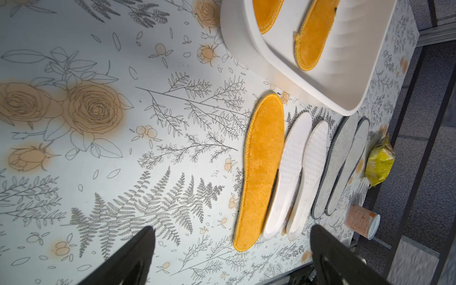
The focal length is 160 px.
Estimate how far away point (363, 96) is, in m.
0.241
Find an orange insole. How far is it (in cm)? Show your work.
Pixel: (263, 149)
Opposite edges: (248, 248), (272, 94)
Size in the image = √((272 − 248)² + (248 − 94)²) = 156 px
Actual size ≈ 24.0 cm
Depth = focal length × actual size / size in the image = 160 × 24.0 / 156 = 24.6 cm
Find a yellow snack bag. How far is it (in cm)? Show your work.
Pixel: (382, 155)
Opposite edges: (372, 186), (388, 136)
Size in the image = √((388 − 372)² + (186 − 136)²) = 52 px
Actual size ≈ 14.7 cm
Depth = focal length × actual size / size in the image = 160 × 14.7 / 52 = 45.2 cm
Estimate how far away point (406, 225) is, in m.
0.518
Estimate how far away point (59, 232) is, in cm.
14.2
